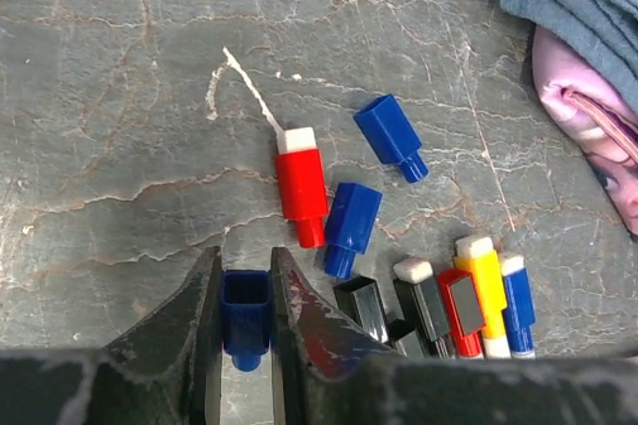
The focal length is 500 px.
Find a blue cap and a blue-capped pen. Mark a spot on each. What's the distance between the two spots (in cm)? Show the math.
Blue cap: pixel (383, 124), depth ≈ 17.5 cm
Blue-capped pen: pixel (518, 315), depth ≈ 19.7 cm
Difference in the image plane ≈ 9.5 cm
Depth difference = 19.7 − 17.5 = 2.2 cm
Straight-line distance = √(difference in the image plane² + depth difference²) = √(9.5² + 2.2²) = 9.8 cm
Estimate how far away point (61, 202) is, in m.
0.153
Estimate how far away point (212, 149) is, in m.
0.167
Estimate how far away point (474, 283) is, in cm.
19.1
